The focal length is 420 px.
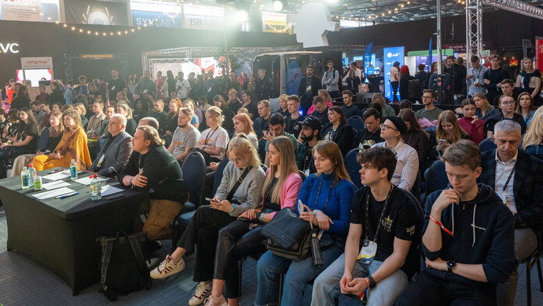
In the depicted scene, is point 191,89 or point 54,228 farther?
point 191,89

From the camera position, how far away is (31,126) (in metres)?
6.96

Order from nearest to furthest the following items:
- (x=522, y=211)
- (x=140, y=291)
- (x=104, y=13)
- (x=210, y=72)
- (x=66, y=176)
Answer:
(x=522, y=211) < (x=140, y=291) < (x=66, y=176) < (x=210, y=72) < (x=104, y=13)

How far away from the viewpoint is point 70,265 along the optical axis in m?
3.48

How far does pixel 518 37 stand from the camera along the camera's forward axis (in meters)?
19.9

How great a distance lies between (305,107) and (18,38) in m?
10.7

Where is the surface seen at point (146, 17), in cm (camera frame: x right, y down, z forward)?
(-609, -661, 2061)

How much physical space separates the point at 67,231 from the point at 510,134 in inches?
131

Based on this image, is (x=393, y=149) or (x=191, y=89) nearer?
(x=393, y=149)

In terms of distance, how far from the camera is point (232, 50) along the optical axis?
16.3 m

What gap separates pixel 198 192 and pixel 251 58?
42.8ft

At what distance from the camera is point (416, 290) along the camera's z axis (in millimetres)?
2221

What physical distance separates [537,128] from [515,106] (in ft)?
7.92

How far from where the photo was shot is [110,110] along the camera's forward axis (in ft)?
22.1

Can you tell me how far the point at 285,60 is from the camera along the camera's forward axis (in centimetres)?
1249

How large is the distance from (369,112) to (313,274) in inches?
94.5

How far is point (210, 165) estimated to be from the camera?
485cm

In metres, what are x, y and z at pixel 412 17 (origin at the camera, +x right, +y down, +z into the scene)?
(10.11, -9.69, 30.48)

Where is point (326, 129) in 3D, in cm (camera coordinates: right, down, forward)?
(71, -31, 549)

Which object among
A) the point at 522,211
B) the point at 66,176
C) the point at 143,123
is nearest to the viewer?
the point at 522,211

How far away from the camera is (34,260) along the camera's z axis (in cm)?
416

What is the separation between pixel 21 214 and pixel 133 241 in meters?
1.46

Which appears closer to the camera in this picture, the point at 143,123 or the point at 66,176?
the point at 66,176
